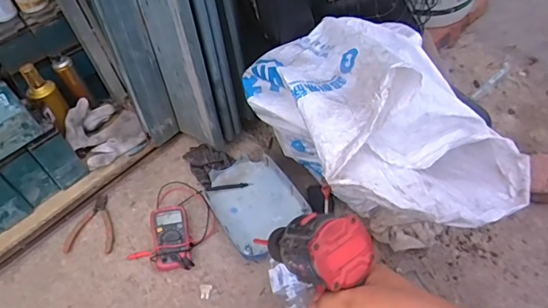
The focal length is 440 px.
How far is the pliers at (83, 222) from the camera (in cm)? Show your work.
Opposite edges: (105, 194), (105, 253)
Physical size parallel to the image plane ≈ 13.6 cm
Size in the image = 253 − 194 = 59 px
Distance from the camera = focal length × physical size ÷ size in the image = 440 × 13.6 ÷ 59 = 101.4 cm
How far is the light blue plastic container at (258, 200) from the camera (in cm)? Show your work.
Opposite edges: (210, 178), (267, 249)
Physical size parallel to the image plane ≈ 20.4 cm
Size in the image = √((267 − 210)² + (249 − 178)²) = 91 px
Distance from the camera = focal length × physical size ÷ size in the image = 440 × 20.4 ÷ 91 = 98.6 cm
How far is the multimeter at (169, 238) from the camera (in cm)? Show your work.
Opposite edges: (167, 206), (172, 269)
Physical size parallel to the image plane ≈ 13.7 cm
Size in the image = √((172 − 167)² + (269 − 206)²) = 63 px
Distance from the camera = focal length × physical size ÷ size in the image = 440 × 13.7 ÷ 63 = 95.7 cm
